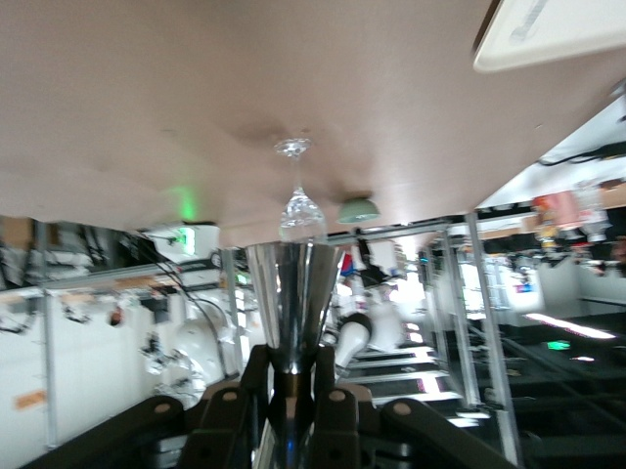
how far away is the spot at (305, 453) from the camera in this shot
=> 13.3 cm
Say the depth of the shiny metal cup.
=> 14.1 cm
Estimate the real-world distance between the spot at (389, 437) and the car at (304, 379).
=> car not visible
